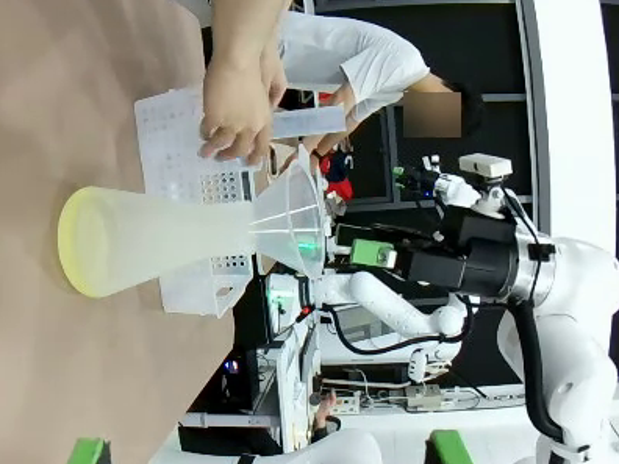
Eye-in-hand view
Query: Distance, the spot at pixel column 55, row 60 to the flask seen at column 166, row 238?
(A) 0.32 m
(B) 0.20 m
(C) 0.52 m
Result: (B)
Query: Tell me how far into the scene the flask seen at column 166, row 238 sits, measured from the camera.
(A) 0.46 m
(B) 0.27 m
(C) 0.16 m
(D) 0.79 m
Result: (A)
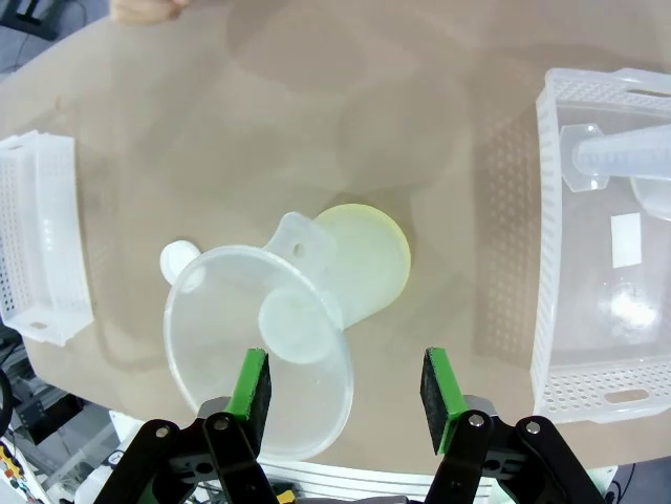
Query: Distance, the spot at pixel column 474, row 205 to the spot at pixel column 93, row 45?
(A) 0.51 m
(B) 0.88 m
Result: (A)
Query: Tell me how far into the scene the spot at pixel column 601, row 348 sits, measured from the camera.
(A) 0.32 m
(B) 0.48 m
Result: (A)
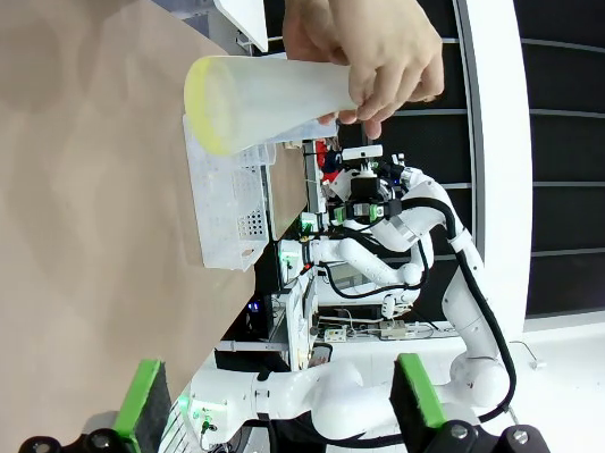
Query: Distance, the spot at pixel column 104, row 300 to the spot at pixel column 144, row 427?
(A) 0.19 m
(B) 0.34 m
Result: (B)
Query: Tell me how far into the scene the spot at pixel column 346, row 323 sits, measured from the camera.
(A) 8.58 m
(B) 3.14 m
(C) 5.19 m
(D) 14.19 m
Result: (C)
